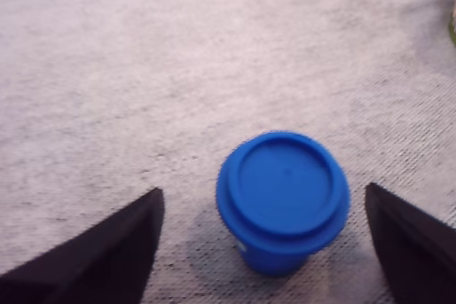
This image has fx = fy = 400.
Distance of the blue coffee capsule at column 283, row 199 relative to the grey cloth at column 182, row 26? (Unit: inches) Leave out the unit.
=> 5.1
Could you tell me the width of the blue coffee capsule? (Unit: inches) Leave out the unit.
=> 1.3
